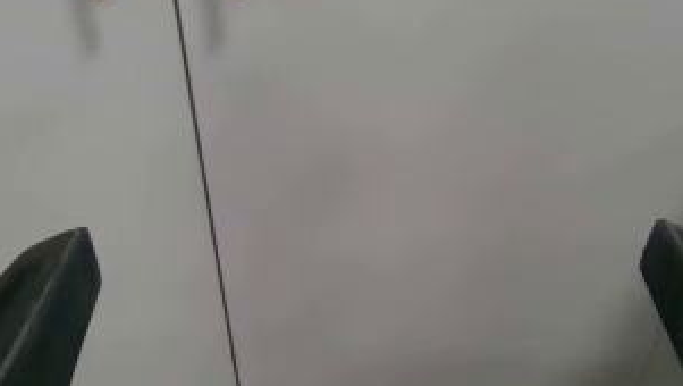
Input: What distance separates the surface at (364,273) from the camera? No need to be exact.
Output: Roughly 0.64 m from the viewpoint.
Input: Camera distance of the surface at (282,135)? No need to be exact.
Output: Approximately 0.54 m.
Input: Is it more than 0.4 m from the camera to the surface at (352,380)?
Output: yes
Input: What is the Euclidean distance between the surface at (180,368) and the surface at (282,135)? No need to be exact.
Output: Close to 0.28 m.
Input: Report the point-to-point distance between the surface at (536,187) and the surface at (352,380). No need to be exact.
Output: Best guess: 0.27 m.
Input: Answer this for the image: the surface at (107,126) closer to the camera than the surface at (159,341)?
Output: yes
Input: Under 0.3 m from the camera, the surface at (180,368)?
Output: no
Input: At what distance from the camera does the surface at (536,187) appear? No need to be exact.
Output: Maybe 0.59 m.
